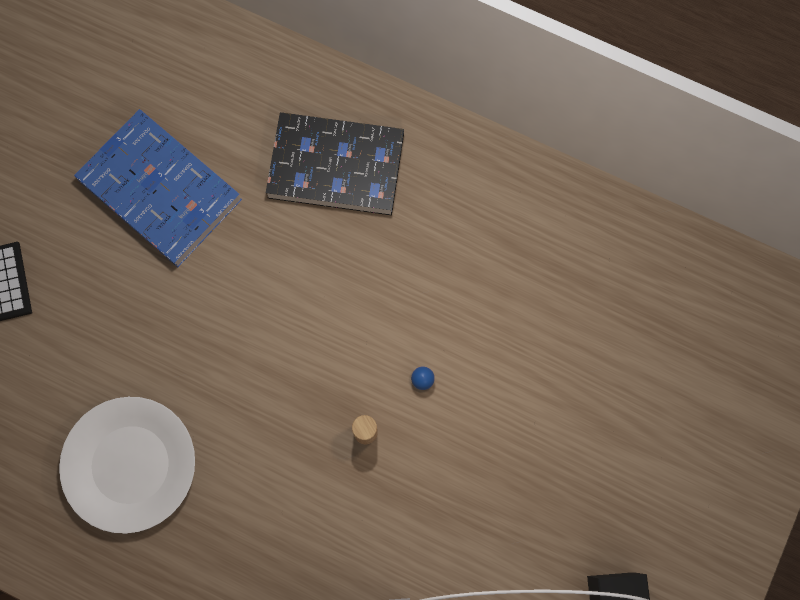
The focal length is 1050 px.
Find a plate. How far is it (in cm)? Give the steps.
Position in the image: (127, 465)
Edge pixels: (127, 397), (127, 532)
Apparent span = 532 − 397 = 135 px
Real span ≈ 22.1 cm
Depth = focal length × real span / apparent span = 1050 × 22.1 / 135 = 171.9 cm
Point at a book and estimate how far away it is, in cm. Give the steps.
Position in the image: (158, 187)
Edge pixels: (107, 142), (210, 232)
Apparent span = √((210 − 107)² + (232 − 142)²) = 137 px
Real span ≈ 24.6 cm
Depth = focal length × real span / apparent span = 1050 × 24.6 / 137 = 188.5 cm
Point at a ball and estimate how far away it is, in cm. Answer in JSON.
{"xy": [422, 378], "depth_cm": 175.0}
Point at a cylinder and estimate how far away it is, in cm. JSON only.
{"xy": [364, 429], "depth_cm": 168.8}
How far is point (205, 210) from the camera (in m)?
1.821
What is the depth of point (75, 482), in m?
1.735
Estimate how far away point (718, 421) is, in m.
1.776
